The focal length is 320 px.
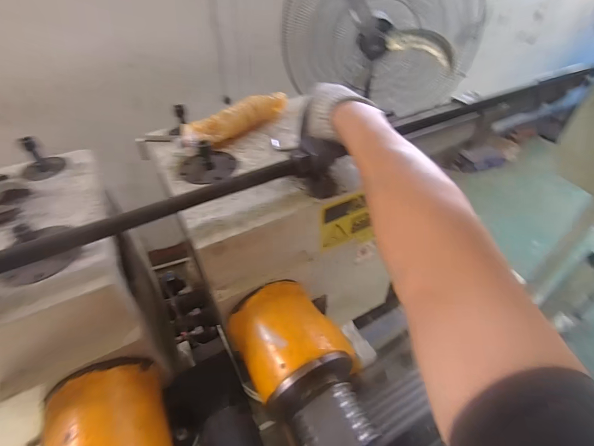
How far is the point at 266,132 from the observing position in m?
0.602

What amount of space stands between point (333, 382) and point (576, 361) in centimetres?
24.9

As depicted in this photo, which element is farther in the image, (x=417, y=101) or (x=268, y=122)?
(x=417, y=101)

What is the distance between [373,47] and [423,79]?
26.2 centimetres

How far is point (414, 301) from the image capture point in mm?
276

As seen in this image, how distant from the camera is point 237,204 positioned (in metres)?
0.447

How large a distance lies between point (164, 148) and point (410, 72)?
127.5cm

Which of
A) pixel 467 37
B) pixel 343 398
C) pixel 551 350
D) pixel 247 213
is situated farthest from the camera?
pixel 467 37

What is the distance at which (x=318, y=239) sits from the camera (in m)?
0.481

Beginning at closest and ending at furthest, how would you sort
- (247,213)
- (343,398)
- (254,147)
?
(343,398) → (247,213) → (254,147)

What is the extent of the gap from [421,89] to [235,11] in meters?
0.889

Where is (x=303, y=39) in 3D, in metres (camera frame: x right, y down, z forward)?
(0.030, -0.801, 1.386)

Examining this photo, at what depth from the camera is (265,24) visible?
1.399 metres

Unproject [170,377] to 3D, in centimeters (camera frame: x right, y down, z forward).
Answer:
(-19.0, 23.1, 47.6)

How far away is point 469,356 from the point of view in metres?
0.212

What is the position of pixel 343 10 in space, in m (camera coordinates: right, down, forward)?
(0.190, -0.862, 1.292)

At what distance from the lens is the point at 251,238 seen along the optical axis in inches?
16.43

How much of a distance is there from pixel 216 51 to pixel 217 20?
122 millimetres

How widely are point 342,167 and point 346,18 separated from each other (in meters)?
1.123

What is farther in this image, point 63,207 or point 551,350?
point 63,207

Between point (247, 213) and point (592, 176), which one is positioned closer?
point (247, 213)

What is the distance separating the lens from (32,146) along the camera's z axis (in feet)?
1.597

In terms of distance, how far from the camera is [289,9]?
51.25 inches
